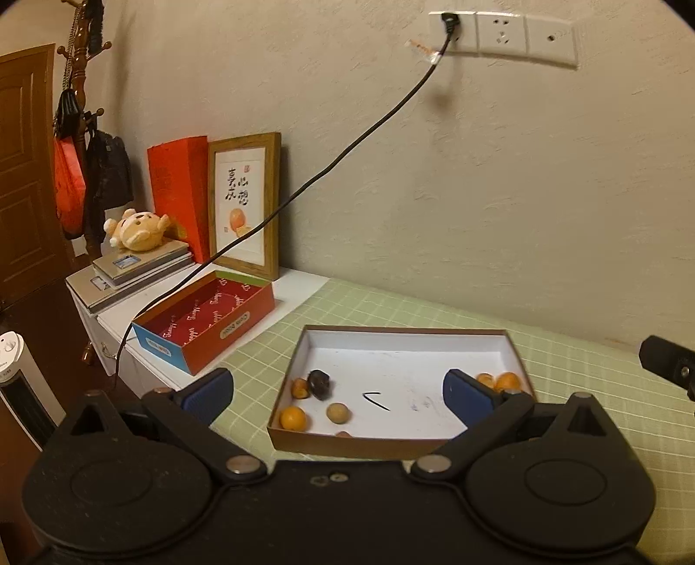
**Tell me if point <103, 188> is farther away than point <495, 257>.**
Yes.

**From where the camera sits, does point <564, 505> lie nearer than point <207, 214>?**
Yes.

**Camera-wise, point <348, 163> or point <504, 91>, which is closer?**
Point <504, 91>.

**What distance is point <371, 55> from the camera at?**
19.0 inches.

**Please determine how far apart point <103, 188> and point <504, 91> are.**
48.9 inches.

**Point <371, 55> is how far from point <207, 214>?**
23.1 inches.

